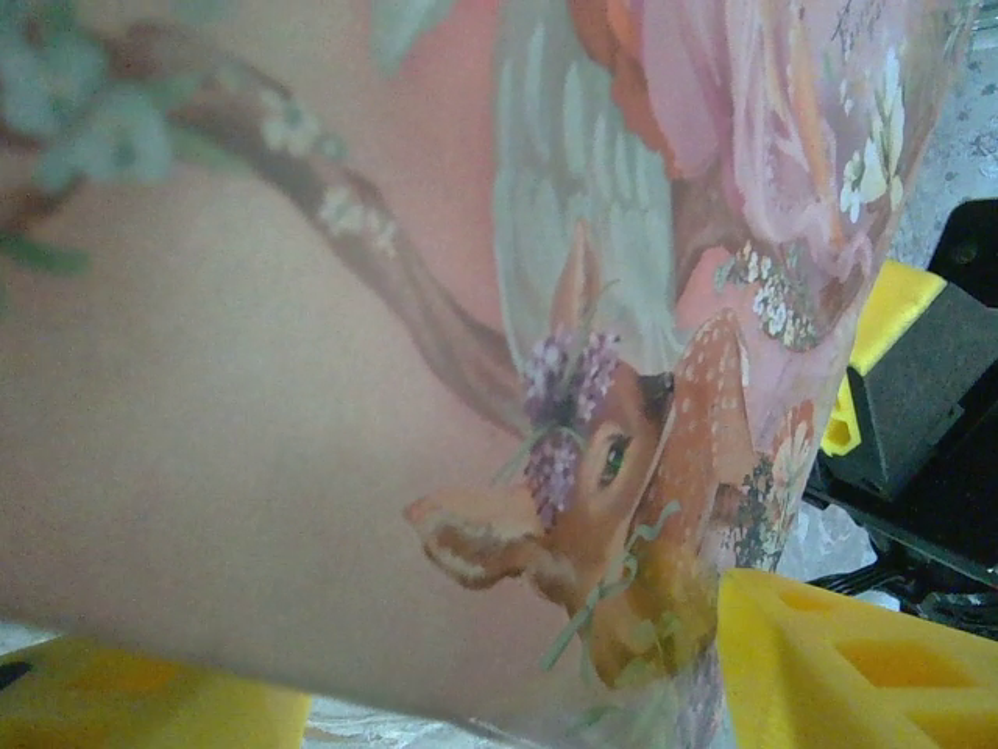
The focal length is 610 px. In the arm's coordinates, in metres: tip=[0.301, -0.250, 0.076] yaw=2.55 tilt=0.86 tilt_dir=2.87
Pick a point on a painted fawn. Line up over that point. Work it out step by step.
Painted fawn: pixel (608, 470)
Going straight down, the gripper lands at: (515, 605)
Error right in the image ≈ -0.001 m
Error up in the image ≈ 0.026 m
Image right, in the arm's axes = (cos(yaw), sin(yaw)) = (cos(2.55), sin(2.55)) = (-0.830, 0.558)
Image up, in the arm's axes = (-sin(yaw), cos(yaw)) = (-0.558, -0.830)
Move = error right × image right + error up × image up = -0.001 × (-0.830, 0.558) + 0.026 × (-0.558, -0.830) = (-0.014, -0.022) m
Goal = tip + move = (0.301, -0.250) + (-0.014, -0.022) = (0.287, -0.272) m
Distance to move = √((-0.014)² + (-0.022)²) = 0.026 m
Lined up already (within 0.02 m)? 0.026 ≥ 0.02, so no
